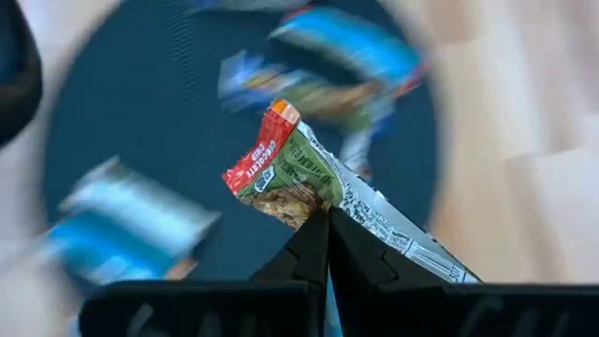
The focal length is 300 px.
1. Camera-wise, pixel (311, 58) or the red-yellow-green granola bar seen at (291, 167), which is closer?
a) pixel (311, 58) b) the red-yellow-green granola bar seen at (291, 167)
b) the red-yellow-green granola bar seen at (291, 167)
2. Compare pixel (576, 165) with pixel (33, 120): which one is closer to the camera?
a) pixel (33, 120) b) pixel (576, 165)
b) pixel (576, 165)
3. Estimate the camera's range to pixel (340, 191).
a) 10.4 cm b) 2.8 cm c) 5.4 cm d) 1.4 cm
a) 10.4 cm
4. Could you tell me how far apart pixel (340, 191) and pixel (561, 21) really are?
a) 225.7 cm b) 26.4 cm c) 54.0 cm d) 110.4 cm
b) 26.4 cm
